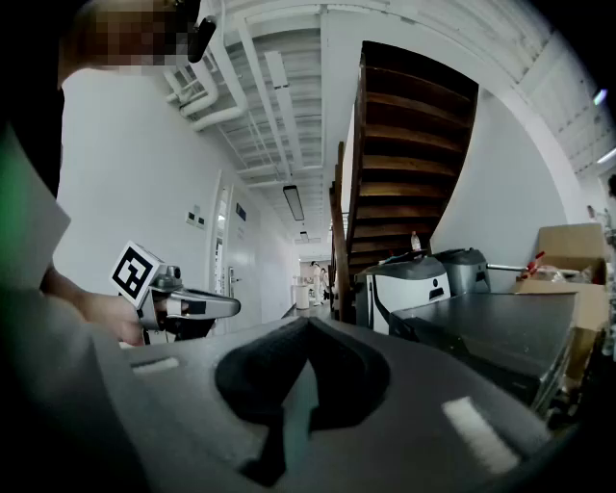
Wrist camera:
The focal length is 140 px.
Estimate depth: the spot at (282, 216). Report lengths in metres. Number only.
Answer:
3.309
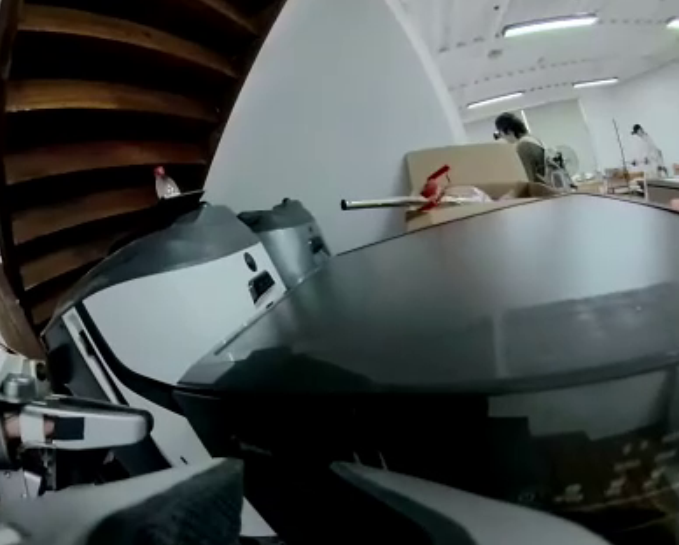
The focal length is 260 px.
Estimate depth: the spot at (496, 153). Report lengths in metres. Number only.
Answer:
1.302
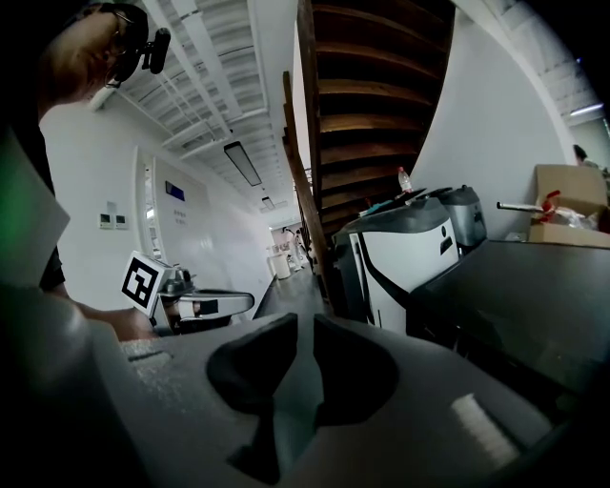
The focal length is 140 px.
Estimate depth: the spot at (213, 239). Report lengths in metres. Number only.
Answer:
1.555
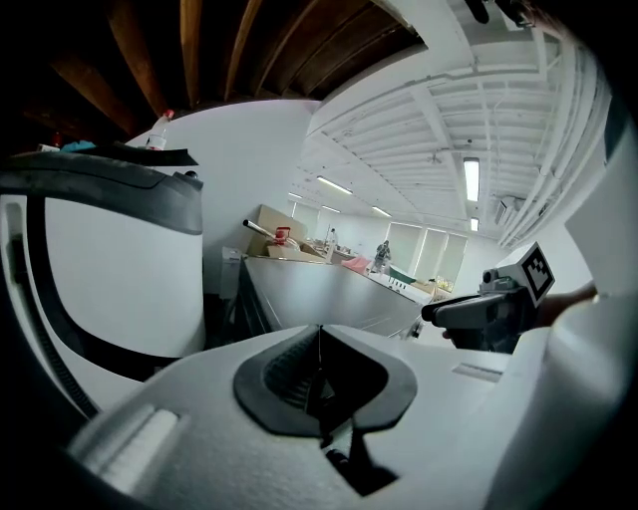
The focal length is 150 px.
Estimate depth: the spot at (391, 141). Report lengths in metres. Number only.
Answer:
1.895
